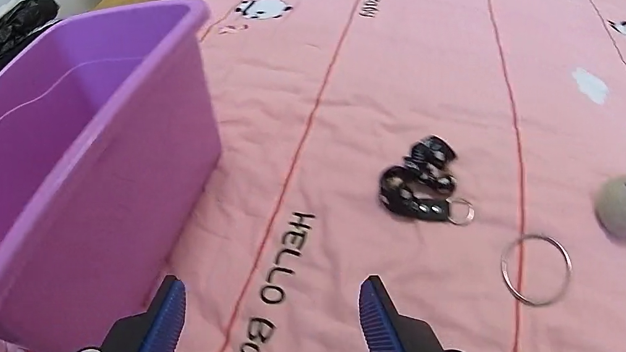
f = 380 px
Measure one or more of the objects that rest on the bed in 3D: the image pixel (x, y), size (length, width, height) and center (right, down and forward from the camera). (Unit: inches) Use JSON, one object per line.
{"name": "black beaded keychain", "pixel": [427, 160], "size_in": [3.8, 2.8, 1.4], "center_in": [4.4, 0.1, 14.2]}

